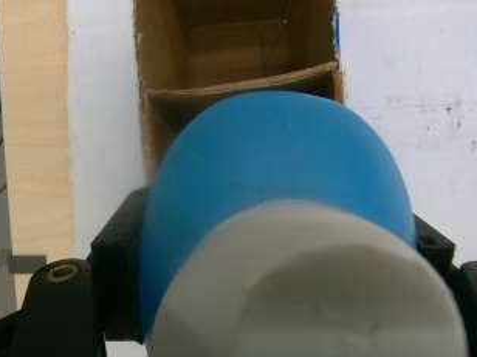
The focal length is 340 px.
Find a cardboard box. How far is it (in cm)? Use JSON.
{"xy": [223, 48], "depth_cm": 32.1}
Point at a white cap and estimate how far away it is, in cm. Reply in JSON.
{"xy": [304, 292], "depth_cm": 5.7}
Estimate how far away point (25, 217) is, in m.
0.374
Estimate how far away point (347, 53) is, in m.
0.317
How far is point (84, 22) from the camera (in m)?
0.340
